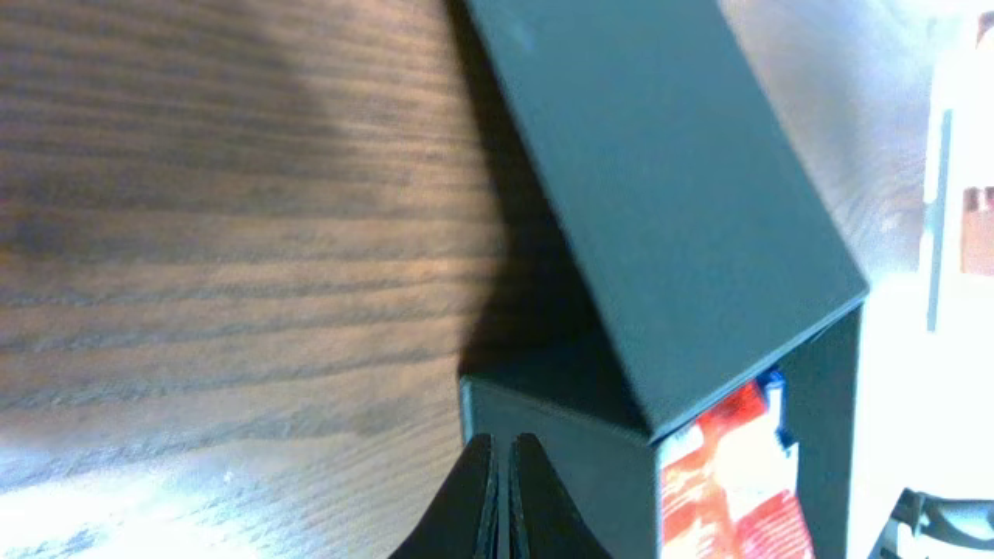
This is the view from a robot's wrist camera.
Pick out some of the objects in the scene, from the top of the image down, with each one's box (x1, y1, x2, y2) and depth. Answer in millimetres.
dark green box: [461, 0, 867, 557], 165 mm
red and white packet: [660, 382, 814, 559], 182 mm

